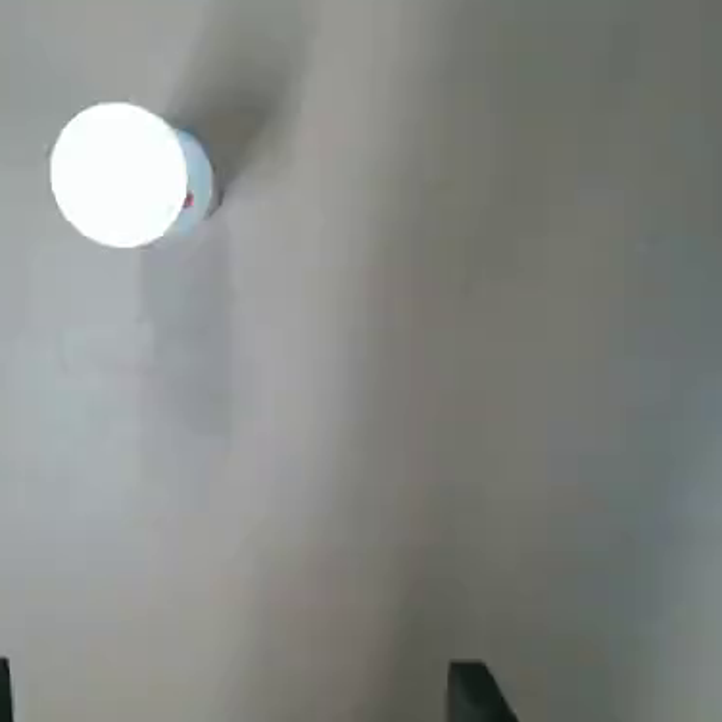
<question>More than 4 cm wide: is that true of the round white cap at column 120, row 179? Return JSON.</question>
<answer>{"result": true}</answer>
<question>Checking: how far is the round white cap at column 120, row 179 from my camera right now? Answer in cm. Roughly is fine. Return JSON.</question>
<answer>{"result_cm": 32}</answer>
